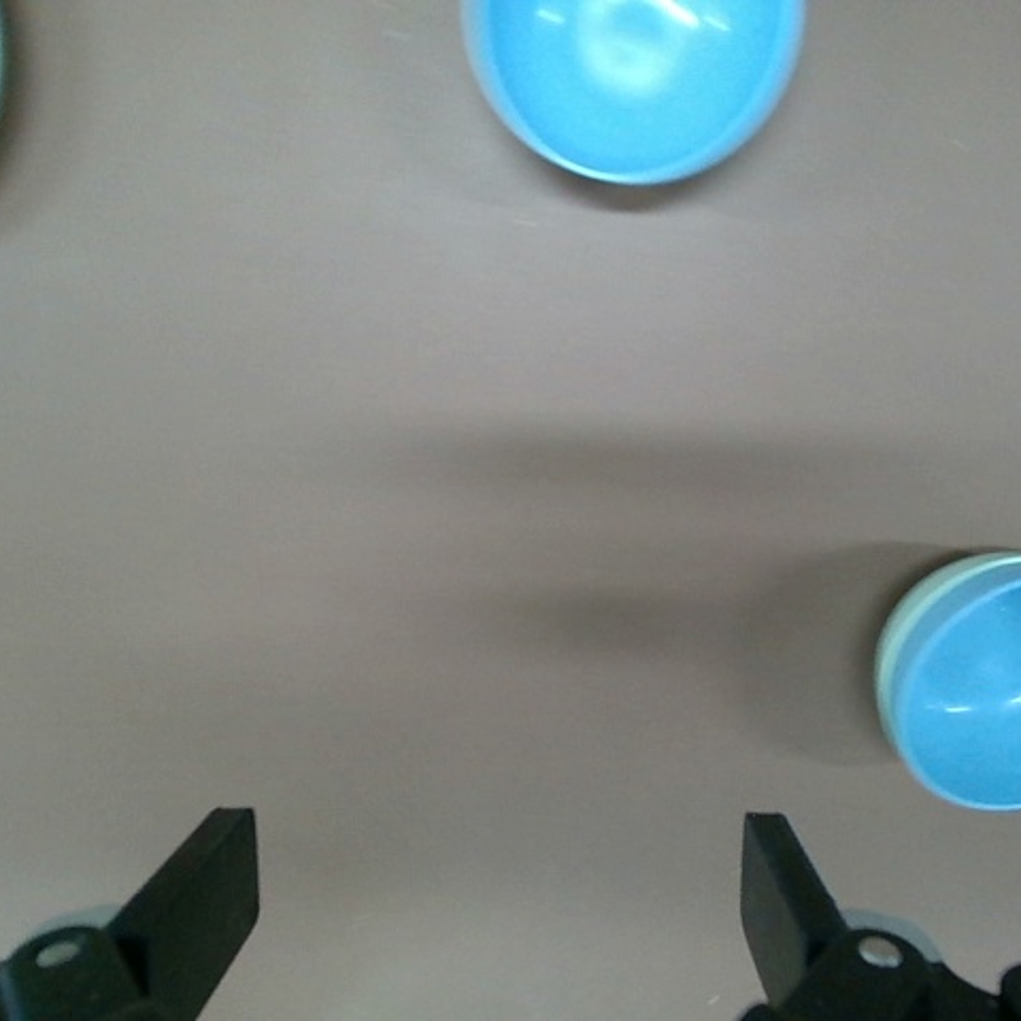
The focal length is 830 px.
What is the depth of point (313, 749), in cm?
49.3
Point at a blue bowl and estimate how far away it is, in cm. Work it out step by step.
Pixel: (626, 90)
Endpoints: (486, 92), (781, 92)
Apparent span = 781 - 486 = 295 px
True span ≈ 12.6 cm
Distance = focal length * true span / apparent span = 830 * 12.6 / 295 = 35.5 cm
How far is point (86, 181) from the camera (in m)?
0.412
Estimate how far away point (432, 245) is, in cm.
41.6
